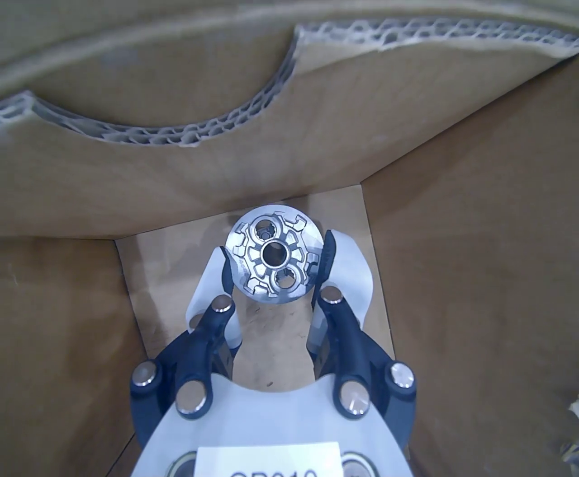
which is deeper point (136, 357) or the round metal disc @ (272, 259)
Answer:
point (136, 357)
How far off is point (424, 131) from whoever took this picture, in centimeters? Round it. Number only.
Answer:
9
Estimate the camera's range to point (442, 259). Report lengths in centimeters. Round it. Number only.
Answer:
12
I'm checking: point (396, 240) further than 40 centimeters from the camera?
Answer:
no
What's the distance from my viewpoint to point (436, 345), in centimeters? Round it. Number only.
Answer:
14
